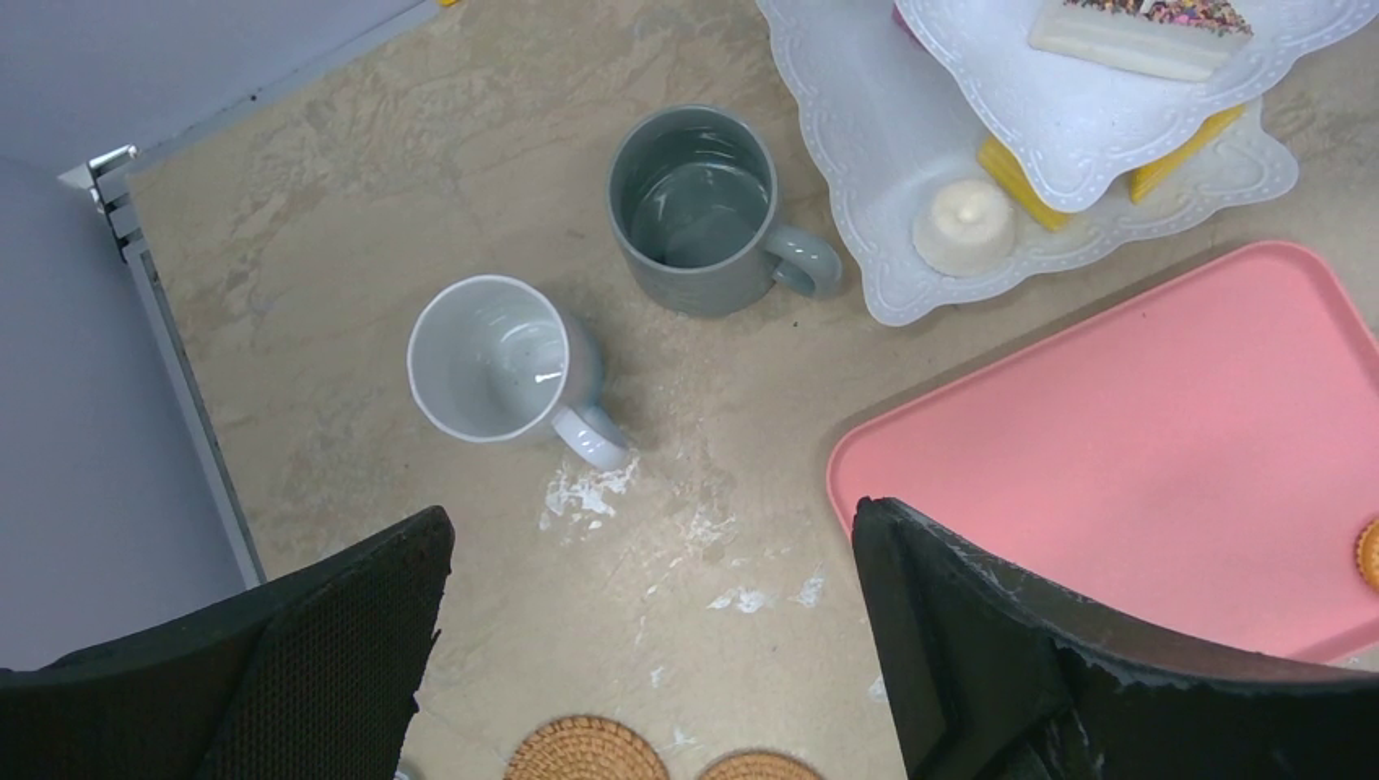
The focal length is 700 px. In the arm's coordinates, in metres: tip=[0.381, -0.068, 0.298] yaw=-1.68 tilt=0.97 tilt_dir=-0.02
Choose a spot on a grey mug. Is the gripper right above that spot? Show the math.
Grey mug: at (706, 239)
Spot straight below the gripper: (746, 497)
Gap right in the picture ~ -0.023 m
Gap up in the picture ~ 0.159 m
Picture right, in the arm's axes = (cos(yaw), sin(yaw)) = (cos(-1.68), sin(-1.68)) = (-0.109, -0.994)
Picture up, in the arm's axes = (-sin(yaw), cos(yaw)) = (0.994, -0.109)
Move = gap right * picture right + gap up * picture up = -0.023 * (-0.109, -0.994) + 0.159 * (0.994, -0.109) = (0.161, 0.006) m
New position = tip + move = (0.381, -0.068) + (0.161, 0.006) = (0.542, -0.062) m
Length of the move = sqrt(0.161**2 + 0.006**2) = 0.161 m
Lined up (within 0.02 m)? 0.161 >= 0.02, so no
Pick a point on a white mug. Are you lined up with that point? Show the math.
White mug: at (504, 366)
Spot straight below the gripper: (746, 497)
Gap right in the picture ~ -0.151 m
Gap up in the picture ~ 0.082 m
Picture right, in the arm's axes = (cos(yaw), sin(yaw)) = (cos(-1.68), sin(-1.68)) = (-0.109, -0.994)
Picture up, in the arm's axes = (-sin(yaw), cos(yaw)) = (0.994, -0.109)
Move = gap right * picture right + gap up * picture up = -0.151 * (-0.109, -0.994) + 0.082 * (0.994, -0.109) = (0.098, 0.141) m
New position = tip + move = (0.381, -0.068) + (0.098, 0.141) = (0.479, 0.073) m
Length of the move = sqrt(0.098**2 + 0.141**2) = 0.172 m
Lined up (within 0.02 m)? 0.172 >= 0.02, so no
